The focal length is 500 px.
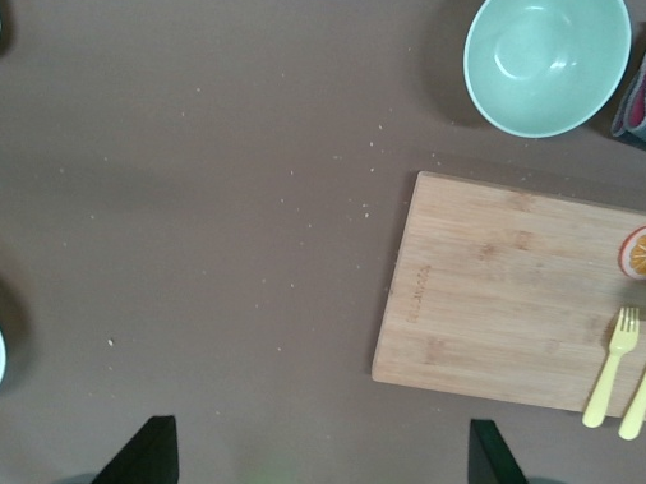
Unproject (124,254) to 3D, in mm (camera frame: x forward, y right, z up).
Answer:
(517, -201, -13)

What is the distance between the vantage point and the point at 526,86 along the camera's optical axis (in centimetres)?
39.6

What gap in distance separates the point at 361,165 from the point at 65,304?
0.355 meters

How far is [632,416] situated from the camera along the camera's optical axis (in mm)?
522

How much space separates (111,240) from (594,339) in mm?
504

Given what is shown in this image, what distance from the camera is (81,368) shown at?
586mm

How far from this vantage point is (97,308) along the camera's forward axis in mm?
548

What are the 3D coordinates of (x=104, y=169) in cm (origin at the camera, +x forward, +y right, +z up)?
(48.0, -20.5, 6.8)

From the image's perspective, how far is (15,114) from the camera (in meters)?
0.466

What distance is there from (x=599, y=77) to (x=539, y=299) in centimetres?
21.6

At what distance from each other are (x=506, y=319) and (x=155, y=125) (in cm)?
38.6

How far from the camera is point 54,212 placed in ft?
1.653

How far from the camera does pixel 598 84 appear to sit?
1.190ft

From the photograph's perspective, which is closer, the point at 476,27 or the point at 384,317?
the point at 476,27

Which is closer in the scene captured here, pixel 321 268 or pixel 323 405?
pixel 321 268

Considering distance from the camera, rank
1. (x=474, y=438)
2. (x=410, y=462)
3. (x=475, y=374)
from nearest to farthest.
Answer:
(x=474, y=438), (x=475, y=374), (x=410, y=462)

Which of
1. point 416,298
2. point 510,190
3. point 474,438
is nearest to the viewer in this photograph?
point 474,438

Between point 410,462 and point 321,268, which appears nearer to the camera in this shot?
point 321,268

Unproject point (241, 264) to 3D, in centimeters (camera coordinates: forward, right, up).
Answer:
(50.9, -8.1, -2.3)

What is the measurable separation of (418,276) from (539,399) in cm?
21.1

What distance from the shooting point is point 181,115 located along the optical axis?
17.76 inches

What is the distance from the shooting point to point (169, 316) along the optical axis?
543mm

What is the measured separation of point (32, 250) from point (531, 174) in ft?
1.640
